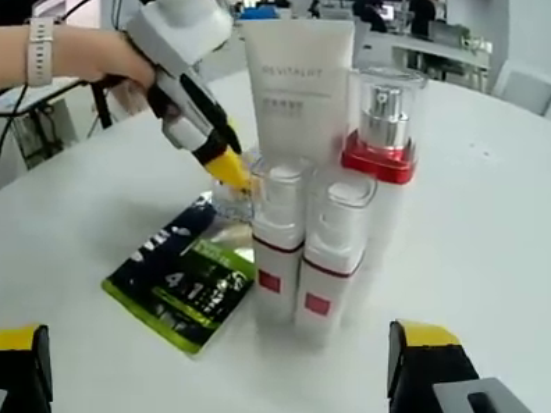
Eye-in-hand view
The 3D distance between pixel <404, 178> and the white tube near <298, 84> comes to seven centimetres.
Comparing the green sachet near <180, 273> with the red-collared pump bottle near <383, 142>, the nearer to the camera is the red-collared pump bottle.
In camera coordinates, the white tube near <298, 84> has a depth of fourteen centimetres.
Measured in 3D, the distance from the red-collared pump bottle near <383, 142> to pixel <285, 391> is fifteen centimetres.
The distance from the camera to pixel <285, 391> comes out to sixteen centimetres.
Between pixel <174, 13> and pixel <217, 57>, the greater distance from the camera belongs to pixel <217, 57>.
Pixel <404, 178> is at a depth of thirteen centimetres.
Measured from the camera, the closer of pixel <242, 56> and pixel <189, 271> is pixel <189, 271>.
